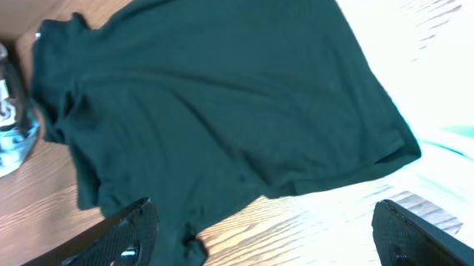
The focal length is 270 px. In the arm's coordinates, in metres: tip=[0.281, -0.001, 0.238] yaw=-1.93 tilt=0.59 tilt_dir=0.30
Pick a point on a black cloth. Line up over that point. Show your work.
Black cloth: at (213, 101)
Where the gripper would land: (345, 148)
Offset right in the image ≈ -0.191 m
Offset up in the image ≈ 0.062 m
Image right, in the arm's axes = (cos(yaw), sin(yaw)) = (cos(-1.93), sin(-1.93)) = (-0.352, -0.936)
Image up, in the arm's axes = (-sin(yaw), cos(yaw)) = (0.936, -0.352)
Move = offset right × image right + offset up × image up = -0.191 × (-0.352, -0.936) + 0.062 × (0.936, -0.352) = (0.125, 0.157) m
Goal = tip + move = (0.281, -0.001) + (0.125, 0.157) = (0.406, 0.156) m
Distance to move = √(0.125² + 0.157²) = 0.201 m
Lined up before the move (within 0.02 m)? 0.201 ≥ 0.02, so no
